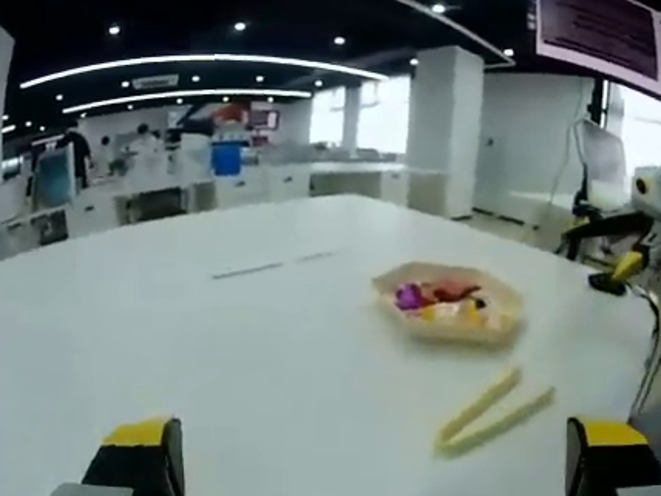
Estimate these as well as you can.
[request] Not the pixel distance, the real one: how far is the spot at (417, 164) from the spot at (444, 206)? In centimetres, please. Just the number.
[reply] 81
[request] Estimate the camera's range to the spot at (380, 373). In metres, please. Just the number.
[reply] 0.31
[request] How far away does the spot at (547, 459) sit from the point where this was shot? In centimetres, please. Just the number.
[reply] 18
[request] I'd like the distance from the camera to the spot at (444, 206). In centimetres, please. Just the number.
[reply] 425
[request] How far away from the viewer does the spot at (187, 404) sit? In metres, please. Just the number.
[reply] 0.26
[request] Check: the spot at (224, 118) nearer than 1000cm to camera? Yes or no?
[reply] yes
